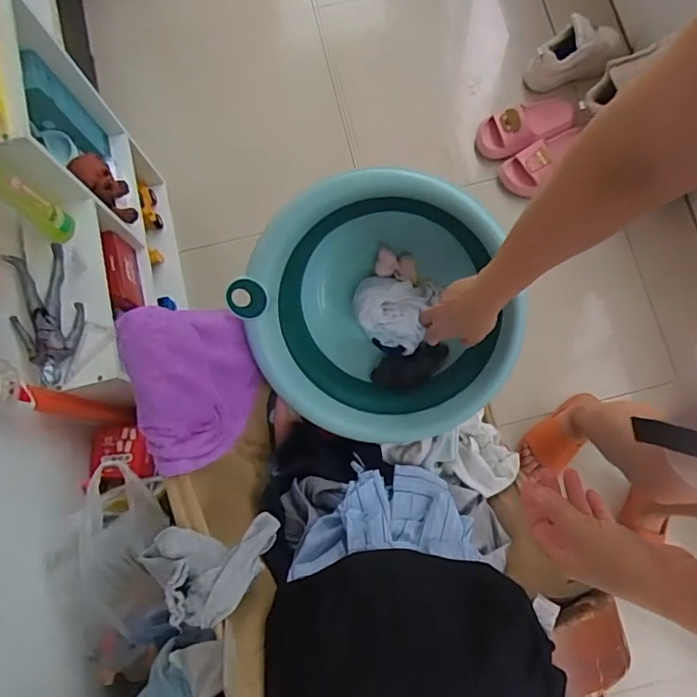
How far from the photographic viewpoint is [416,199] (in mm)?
662

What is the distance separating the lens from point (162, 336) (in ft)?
1.92

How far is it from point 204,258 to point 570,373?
1.35 m

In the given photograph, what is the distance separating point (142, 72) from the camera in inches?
77.04

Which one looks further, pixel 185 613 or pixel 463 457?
pixel 463 457

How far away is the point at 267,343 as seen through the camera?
0.74m

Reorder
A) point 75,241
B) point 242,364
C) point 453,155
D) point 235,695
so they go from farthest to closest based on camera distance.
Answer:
point 453,155, point 75,241, point 242,364, point 235,695

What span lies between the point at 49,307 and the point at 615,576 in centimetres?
86.3

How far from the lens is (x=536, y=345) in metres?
1.91

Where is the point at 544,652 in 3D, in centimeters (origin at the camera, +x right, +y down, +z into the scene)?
(21.5, 33.3, 53.5)

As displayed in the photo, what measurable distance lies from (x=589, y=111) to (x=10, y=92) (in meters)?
1.18

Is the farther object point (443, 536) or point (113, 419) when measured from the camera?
point (113, 419)

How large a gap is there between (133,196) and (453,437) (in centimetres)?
81.1

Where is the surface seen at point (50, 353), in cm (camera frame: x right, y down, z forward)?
(-43.8, 0.9, 82.7)

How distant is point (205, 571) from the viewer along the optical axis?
56.6 cm

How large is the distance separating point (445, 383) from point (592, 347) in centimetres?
135.4

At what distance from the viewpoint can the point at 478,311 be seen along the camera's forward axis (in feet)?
1.91

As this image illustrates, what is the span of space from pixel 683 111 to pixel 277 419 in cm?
65.6

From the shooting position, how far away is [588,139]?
0.34 m

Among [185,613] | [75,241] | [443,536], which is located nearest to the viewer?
[185,613]

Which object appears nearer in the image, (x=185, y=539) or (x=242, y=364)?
(x=185, y=539)

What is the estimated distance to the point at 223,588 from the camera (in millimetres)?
553

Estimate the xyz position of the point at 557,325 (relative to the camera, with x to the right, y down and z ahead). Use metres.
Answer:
(0.781, -0.085, 1.896)
